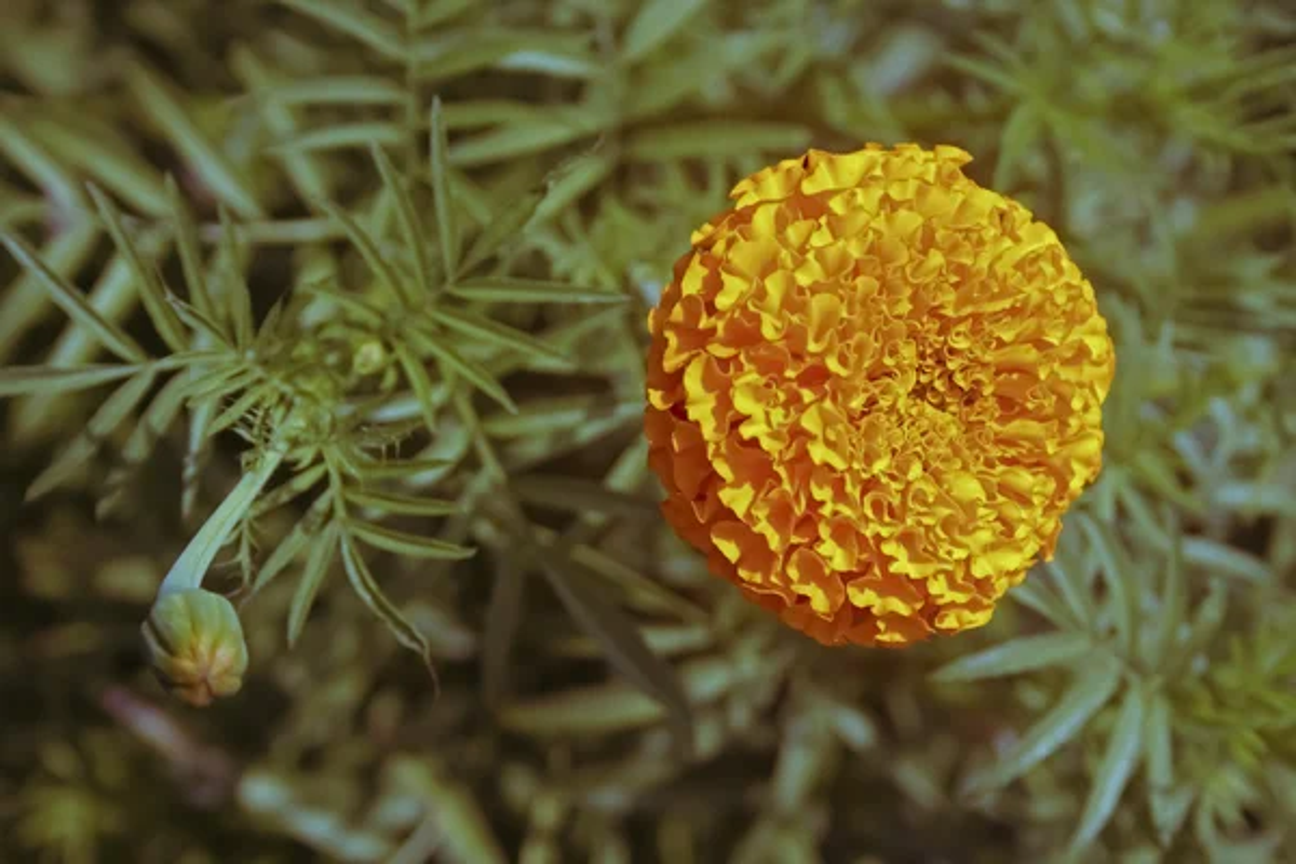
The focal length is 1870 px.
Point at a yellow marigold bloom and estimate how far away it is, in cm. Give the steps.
Position in the image: (875, 392)
Edge pixels: (871, 642), (880, 150)
Span in the image = √((880 − 871)² + (642 − 150)²) = 492 px
Actual span ≈ 7.1 cm
Distance = focal length × actual span ÷ span in the image = 1870 × 7.1 ÷ 492 = 27.0 cm
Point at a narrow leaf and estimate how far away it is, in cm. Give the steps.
Position in the image: (443, 195)
Edge pixels: (435, 98), (452, 281)
Span in the image = √((452 − 435)² + (281 − 98)²) = 184 px
Actual span ≈ 2.8 cm
Distance = focal length × actual span ÷ span in the image = 1870 × 2.8 ÷ 184 = 28.5 cm
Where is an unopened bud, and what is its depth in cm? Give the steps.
Position in the image: (195, 644)
Edge pixels: (171, 592), (219, 696)
Span in the image = √((219 − 171)² + (696 − 592)²) = 115 px
Actual span ≈ 1.5 cm
Distance = focal length × actual span ÷ span in the image = 1870 × 1.5 ÷ 115 = 24.4 cm
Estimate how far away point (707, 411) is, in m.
0.264
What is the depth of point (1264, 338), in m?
0.395
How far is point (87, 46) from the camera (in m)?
0.421
